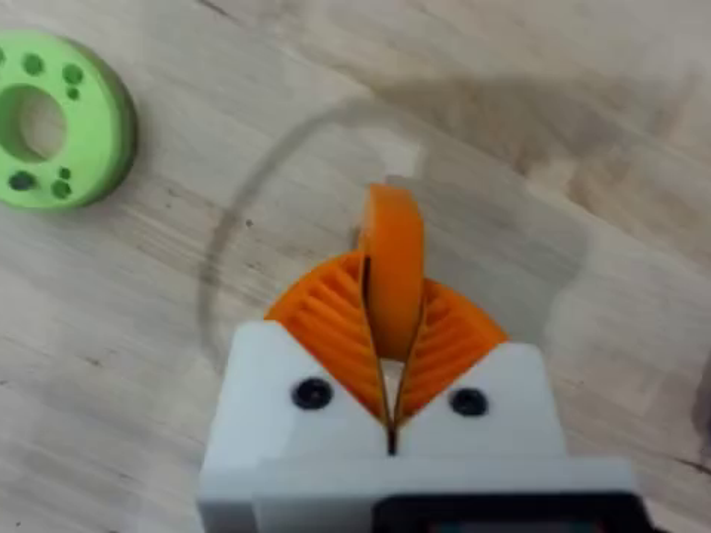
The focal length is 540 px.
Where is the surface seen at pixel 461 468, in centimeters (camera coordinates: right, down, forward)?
(2.2, 4.3, 11.5)

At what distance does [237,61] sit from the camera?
0.280m

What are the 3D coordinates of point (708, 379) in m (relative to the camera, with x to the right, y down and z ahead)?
(0.212, 0.068, 0.318)

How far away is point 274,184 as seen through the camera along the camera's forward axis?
296mm

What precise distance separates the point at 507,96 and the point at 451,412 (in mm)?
199

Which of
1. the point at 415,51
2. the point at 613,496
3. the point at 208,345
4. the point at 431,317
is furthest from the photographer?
the point at 208,345

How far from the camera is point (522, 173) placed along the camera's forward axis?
291mm

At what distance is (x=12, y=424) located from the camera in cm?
33.7

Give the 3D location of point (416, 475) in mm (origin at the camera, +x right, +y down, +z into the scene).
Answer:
(13, 43, 112)

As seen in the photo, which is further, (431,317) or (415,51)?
(415,51)

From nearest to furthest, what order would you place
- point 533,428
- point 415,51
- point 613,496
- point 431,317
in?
1. point 613,496
2. point 533,428
3. point 431,317
4. point 415,51

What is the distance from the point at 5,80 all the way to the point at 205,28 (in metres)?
0.098

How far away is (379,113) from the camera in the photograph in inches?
11.21

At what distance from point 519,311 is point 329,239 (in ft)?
0.384

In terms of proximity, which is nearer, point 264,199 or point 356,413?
point 356,413

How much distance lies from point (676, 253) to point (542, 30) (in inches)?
5.72

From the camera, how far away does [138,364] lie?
32.6cm

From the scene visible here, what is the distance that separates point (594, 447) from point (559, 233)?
13.9 cm

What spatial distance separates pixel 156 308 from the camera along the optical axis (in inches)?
12.46

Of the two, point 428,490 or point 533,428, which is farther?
point 533,428

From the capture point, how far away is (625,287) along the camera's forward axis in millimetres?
306

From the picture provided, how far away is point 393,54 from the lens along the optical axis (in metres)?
0.277

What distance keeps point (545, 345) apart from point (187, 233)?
21.6cm
